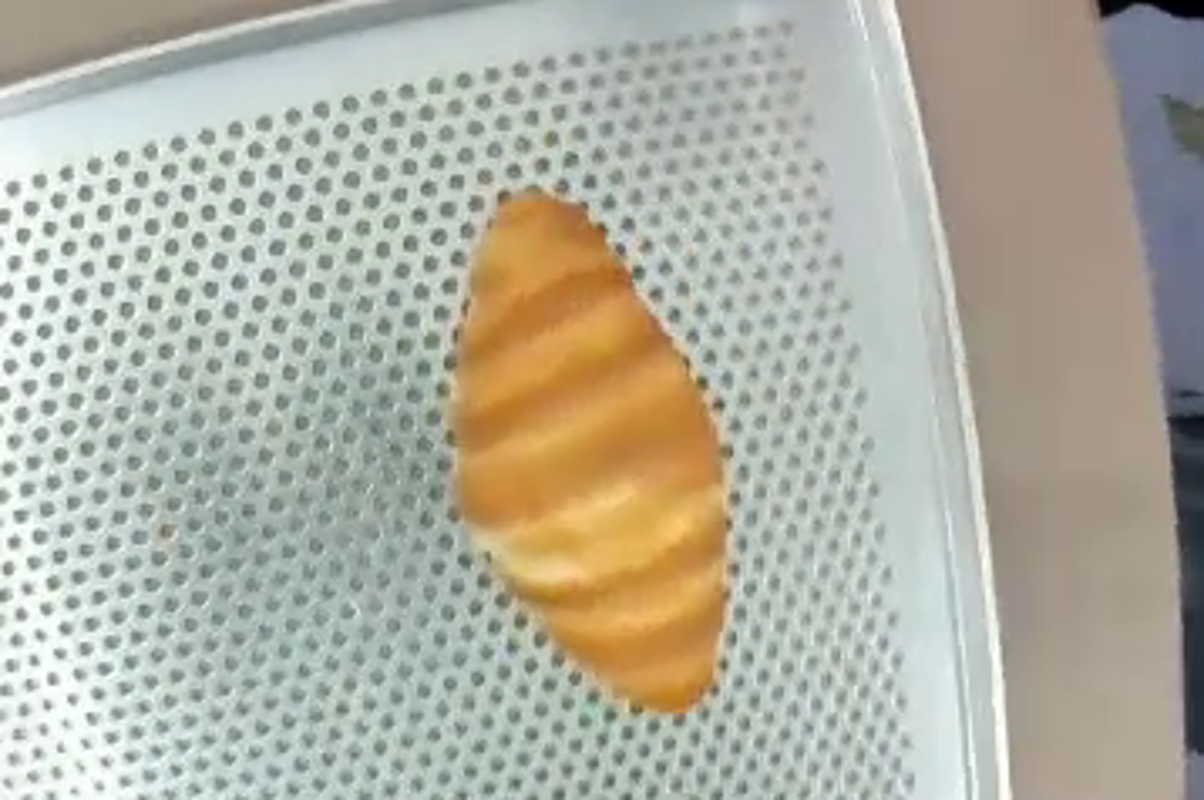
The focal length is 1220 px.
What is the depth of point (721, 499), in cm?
31.6
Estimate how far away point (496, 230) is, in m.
0.314
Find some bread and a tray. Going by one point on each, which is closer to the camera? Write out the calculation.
Bread: at (590, 492), depth ≈ 30.2 cm
Tray: at (72, 462), depth ≈ 33.3 cm
Comparison: 30.2 < 33.3
Closer: bread
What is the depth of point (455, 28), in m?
0.322
